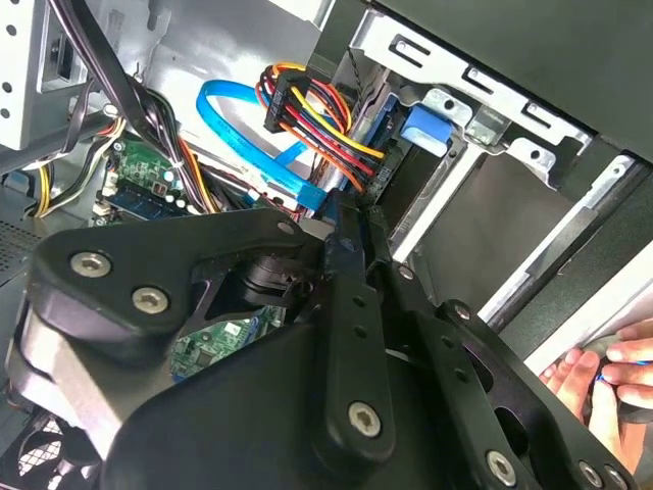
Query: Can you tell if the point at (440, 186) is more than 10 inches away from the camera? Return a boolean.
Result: False
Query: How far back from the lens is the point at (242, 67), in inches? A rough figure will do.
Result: 11 inches.
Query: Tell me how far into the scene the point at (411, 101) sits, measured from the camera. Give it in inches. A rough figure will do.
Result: 5 inches.
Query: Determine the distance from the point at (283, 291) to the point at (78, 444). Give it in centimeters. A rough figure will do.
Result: 32 centimeters.
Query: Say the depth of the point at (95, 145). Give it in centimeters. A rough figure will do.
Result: 30 centimeters.
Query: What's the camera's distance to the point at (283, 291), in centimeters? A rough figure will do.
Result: 11 centimeters.
